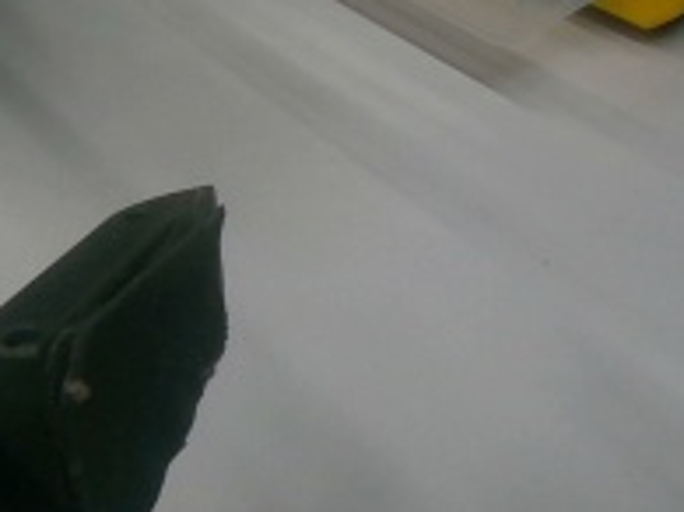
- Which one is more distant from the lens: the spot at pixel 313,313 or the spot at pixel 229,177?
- The spot at pixel 229,177 is further.
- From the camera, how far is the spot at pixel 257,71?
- Roughly 276 mm from the viewpoint.
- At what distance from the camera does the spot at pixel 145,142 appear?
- Roughly 247 mm from the viewpoint.
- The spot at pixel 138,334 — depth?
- The camera is 77 mm from the spot at pixel 138,334.
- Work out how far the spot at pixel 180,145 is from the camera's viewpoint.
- Estimated at 245 mm.
